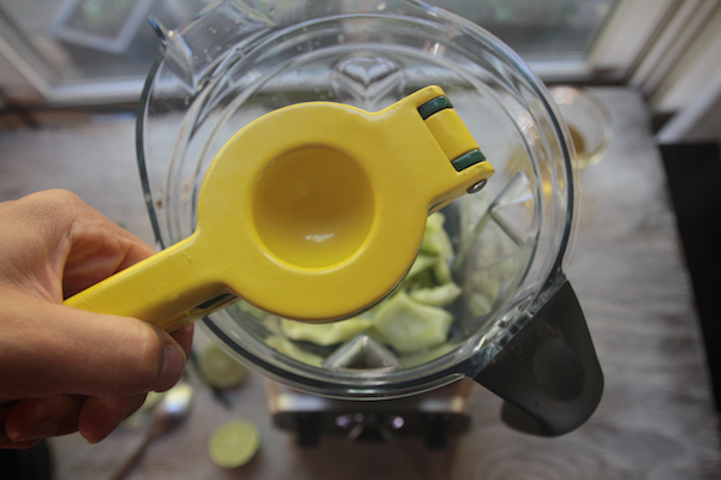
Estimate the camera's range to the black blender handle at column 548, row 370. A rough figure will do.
Roughly 24cm from the viewpoint.

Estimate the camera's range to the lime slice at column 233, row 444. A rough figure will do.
Roughly 37cm from the viewpoint.

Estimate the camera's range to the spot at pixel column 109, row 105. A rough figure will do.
Roughly 50cm from the viewpoint.

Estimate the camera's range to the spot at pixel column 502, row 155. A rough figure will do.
Roughly 32cm from the viewpoint.

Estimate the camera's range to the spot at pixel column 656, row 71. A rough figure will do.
Roughly 47cm from the viewpoint.

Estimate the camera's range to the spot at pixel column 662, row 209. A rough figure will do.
Roughly 44cm from the viewpoint.

